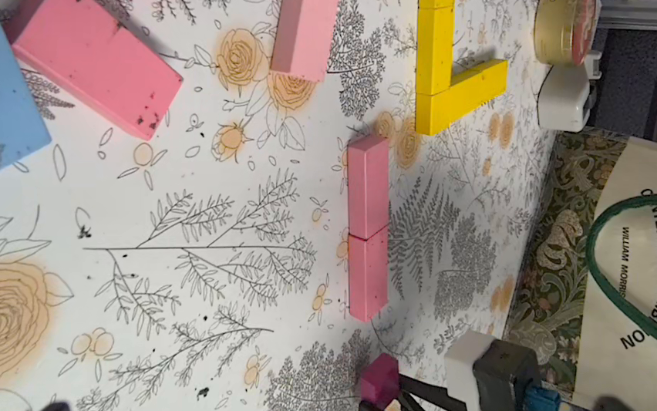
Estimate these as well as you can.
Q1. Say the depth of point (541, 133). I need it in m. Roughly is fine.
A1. ~0.67 meters

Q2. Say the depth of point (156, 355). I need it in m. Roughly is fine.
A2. ~0.26 meters

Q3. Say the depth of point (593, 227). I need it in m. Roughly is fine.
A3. ~0.63 meters

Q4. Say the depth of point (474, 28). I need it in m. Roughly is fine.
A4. ~0.45 meters

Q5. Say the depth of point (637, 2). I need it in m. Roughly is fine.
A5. ~0.81 meters

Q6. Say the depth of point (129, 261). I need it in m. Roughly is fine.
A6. ~0.23 meters

